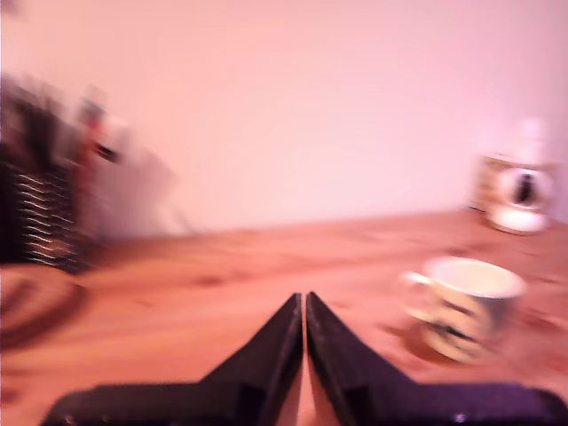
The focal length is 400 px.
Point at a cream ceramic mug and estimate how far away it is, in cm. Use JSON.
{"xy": [476, 293], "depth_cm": 37.8}
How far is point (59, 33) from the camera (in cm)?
57.9
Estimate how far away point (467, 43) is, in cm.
76.6
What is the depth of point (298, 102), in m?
0.73
